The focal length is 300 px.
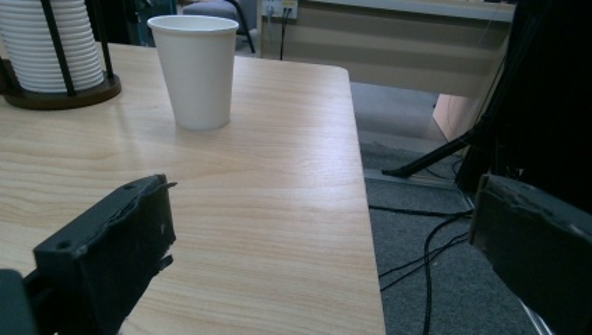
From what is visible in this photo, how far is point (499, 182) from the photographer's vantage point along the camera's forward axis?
3.06 inches

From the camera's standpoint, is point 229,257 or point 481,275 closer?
point 229,257

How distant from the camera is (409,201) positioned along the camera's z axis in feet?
4.24

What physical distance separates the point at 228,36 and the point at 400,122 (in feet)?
6.45

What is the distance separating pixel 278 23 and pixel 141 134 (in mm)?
1374

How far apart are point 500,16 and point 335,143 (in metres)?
1.53

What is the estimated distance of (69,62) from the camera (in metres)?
0.30

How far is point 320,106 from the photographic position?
0.36 meters

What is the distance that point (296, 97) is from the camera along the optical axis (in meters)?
0.39

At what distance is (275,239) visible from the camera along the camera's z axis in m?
0.18

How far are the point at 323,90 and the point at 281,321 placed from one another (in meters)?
0.33

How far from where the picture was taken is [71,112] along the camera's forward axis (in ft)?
0.98

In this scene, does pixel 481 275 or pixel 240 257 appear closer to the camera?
pixel 240 257

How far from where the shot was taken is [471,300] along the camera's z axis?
906 mm

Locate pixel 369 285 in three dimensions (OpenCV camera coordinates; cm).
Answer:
(3.9, 6.2, 15.9)

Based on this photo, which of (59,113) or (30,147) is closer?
(30,147)

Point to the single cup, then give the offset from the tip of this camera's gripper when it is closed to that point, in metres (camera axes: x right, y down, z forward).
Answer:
(196, 71), offset (-0.091, -0.086, 0.139)

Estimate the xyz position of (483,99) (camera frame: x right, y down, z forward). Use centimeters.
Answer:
(98.1, -35.1, 156.9)
